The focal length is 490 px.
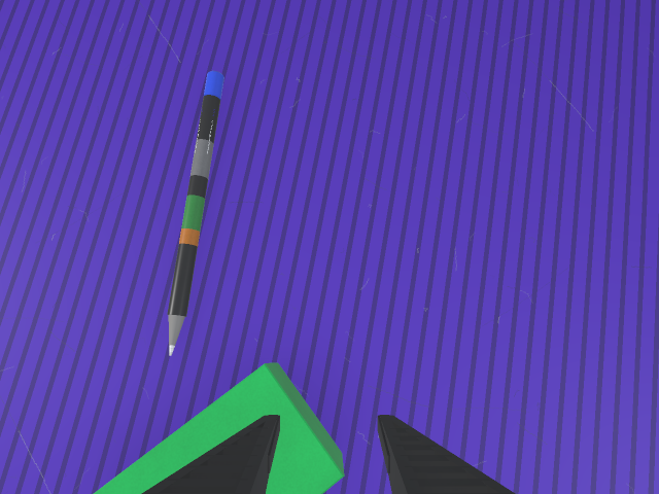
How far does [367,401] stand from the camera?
226 millimetres

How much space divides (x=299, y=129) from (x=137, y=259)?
0.348 feet

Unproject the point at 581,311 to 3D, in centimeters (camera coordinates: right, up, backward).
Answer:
(12.2, -3.1, -23.5)

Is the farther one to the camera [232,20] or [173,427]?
[232,20]

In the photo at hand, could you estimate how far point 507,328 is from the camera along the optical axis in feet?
0.76

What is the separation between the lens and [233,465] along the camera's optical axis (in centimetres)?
11.8

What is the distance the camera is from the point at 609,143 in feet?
0.83

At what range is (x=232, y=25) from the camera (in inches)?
10.69

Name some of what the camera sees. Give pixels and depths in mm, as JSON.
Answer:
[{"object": "pen", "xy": [194, 206], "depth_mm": 238}, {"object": "block", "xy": [231, 414], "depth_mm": 181}]

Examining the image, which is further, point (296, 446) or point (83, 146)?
point (83, 146)

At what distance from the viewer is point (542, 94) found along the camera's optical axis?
261mm

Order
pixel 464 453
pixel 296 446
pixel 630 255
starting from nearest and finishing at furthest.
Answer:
pixel 296 446
pixel 464 453
pixel 630 255

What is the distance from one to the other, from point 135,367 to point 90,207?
0.09m

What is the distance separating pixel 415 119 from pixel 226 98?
10.2 centimetres

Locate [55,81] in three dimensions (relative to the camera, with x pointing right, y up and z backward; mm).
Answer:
(-149, 90, -264)

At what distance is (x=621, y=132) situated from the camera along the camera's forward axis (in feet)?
0.84

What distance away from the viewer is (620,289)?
237mm

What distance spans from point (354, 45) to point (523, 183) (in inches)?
4.64
